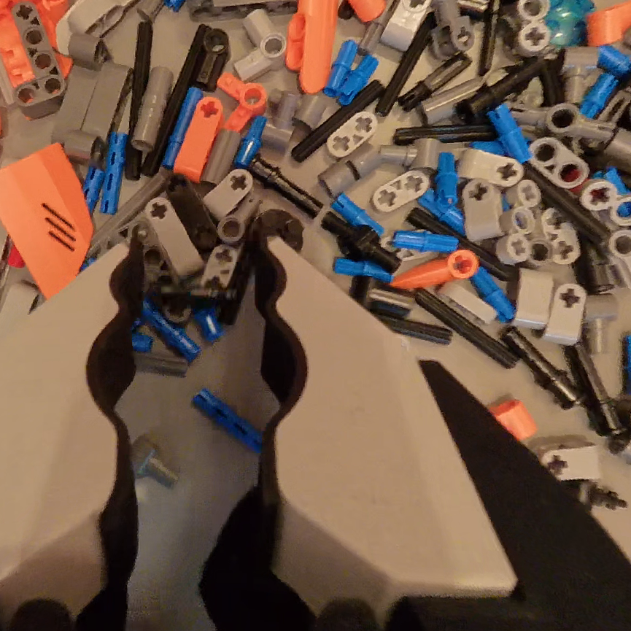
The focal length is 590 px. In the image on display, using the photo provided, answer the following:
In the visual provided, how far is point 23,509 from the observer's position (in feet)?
0.212

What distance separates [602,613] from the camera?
6.8 cm

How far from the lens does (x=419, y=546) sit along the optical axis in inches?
2.79

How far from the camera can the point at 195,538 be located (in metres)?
0.162

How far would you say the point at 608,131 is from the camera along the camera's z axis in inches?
6.43

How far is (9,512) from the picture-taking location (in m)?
0.064

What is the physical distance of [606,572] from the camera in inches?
2.87

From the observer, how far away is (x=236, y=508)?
0.534 ft

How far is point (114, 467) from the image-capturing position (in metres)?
0.072
